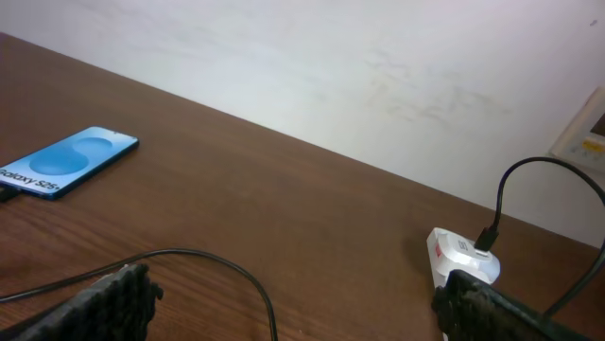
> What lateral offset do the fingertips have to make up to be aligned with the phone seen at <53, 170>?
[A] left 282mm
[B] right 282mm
A
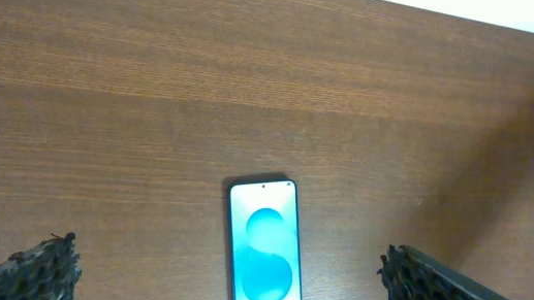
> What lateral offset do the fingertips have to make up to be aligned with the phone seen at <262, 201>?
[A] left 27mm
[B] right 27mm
B
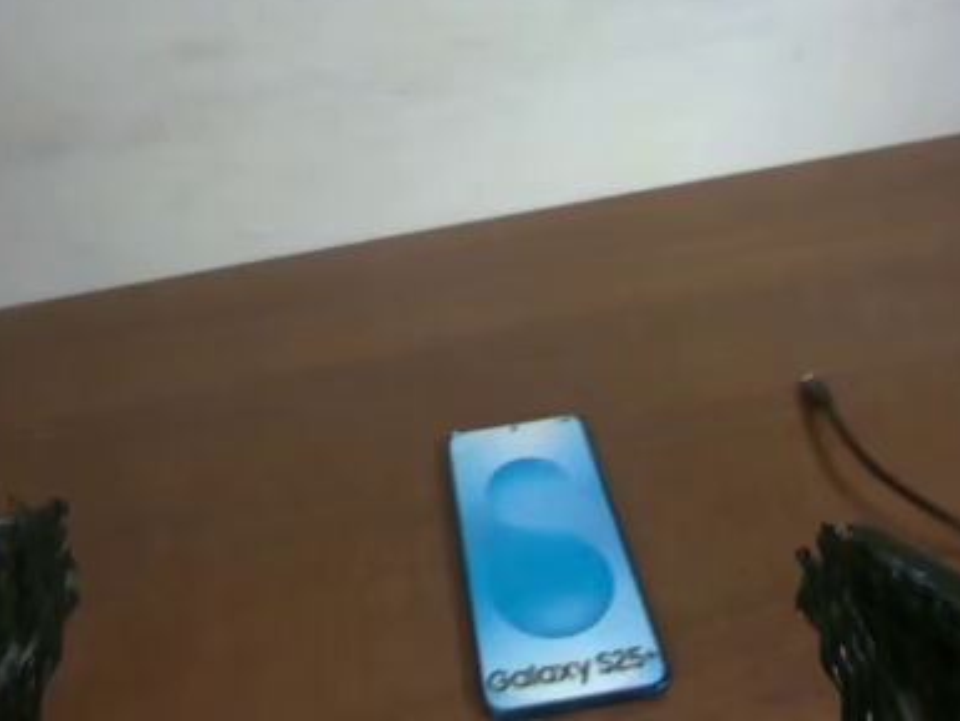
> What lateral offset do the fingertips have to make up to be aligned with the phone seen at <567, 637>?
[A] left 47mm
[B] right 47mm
B
